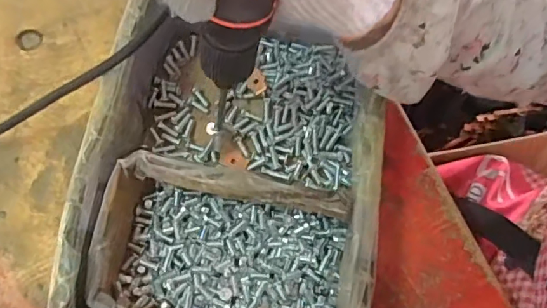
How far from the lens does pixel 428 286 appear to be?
32.4cm

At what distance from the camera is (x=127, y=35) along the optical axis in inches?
12.83

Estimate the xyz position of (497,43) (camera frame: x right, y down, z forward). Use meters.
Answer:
(0.126, -0.062, 0.275)

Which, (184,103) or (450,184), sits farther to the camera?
(450,184)

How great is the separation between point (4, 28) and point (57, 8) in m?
0.04

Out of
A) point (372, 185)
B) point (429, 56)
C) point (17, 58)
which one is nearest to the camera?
point (429, 56)

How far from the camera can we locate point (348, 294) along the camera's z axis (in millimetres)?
268

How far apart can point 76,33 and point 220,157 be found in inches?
6.39

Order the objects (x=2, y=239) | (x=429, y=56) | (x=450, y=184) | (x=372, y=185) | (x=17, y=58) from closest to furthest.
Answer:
1. (x=429, y=56)
2. (x=372, y=185)
3. (x=2, y=239)
4. (x=17, y=58)
5. (x=450, y=184)

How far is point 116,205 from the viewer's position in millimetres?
312

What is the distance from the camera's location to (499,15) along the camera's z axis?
0.27m

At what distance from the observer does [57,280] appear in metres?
0.27

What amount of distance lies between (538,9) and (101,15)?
12.67 inches

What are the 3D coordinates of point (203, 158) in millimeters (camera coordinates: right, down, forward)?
(-49, 3, 350)

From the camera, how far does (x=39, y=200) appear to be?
0.35m

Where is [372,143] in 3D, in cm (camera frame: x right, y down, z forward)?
(6.3, -0.7, 30.9)

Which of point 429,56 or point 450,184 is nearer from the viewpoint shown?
point 429,56

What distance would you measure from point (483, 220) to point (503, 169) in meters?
0.08

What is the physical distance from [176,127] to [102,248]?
0.11 meters

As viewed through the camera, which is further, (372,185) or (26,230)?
(26,230)

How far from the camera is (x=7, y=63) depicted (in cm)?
38.9

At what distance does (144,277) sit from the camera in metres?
0.31

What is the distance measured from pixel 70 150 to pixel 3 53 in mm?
101
